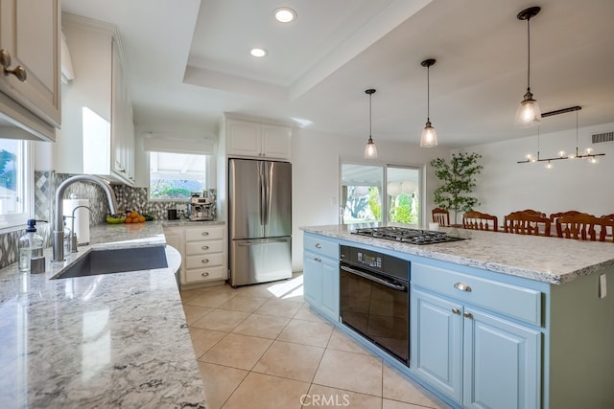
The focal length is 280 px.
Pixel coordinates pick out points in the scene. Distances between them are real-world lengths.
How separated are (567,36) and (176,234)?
13.4ft

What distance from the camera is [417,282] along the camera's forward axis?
5.52 ft

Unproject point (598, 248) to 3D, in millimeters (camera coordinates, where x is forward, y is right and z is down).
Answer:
(1561, 1637, 248)

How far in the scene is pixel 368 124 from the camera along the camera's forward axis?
4195 mm

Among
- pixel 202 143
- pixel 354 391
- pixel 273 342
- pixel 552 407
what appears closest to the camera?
pixel 552 407

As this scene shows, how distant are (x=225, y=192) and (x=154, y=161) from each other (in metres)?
1.27

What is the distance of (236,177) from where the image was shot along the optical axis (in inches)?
141

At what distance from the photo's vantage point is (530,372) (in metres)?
1.18

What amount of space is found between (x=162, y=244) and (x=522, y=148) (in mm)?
6002

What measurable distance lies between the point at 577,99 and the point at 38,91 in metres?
4.57

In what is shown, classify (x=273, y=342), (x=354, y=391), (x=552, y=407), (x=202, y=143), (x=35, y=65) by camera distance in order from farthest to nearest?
(x=202, y=143) → (x=273, y=342) → (x=354, y=391) → (x=552, y=407) → (x=35, y=65)

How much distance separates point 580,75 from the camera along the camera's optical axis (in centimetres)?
254

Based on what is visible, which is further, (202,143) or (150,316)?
(202,143)

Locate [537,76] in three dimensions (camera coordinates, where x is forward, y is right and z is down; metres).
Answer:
(2.56, 2.13, -1.19)

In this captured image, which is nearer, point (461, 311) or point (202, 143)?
point (461, 311)

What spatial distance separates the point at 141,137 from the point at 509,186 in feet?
20.8

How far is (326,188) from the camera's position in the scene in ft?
15.1

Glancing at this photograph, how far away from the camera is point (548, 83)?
8.96 ft

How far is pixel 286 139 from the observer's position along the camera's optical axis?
409 cm

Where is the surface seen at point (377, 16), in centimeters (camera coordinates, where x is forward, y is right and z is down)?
(191, 49, -130)

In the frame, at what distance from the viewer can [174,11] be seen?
1.67 meters

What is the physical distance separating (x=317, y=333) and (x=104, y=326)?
2.02 metres

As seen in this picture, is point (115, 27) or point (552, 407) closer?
point (552, 407)
